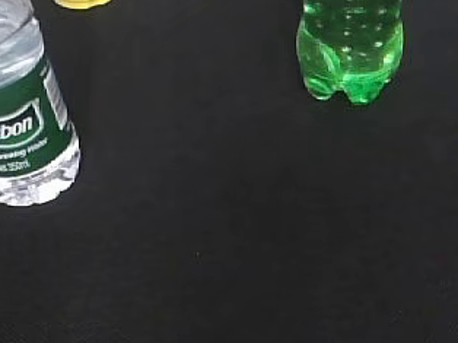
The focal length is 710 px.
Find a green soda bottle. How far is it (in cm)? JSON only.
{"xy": [353, 21], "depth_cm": 33.3}
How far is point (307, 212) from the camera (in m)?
0.330
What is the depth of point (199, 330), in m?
0.297
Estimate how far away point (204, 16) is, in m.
0.419
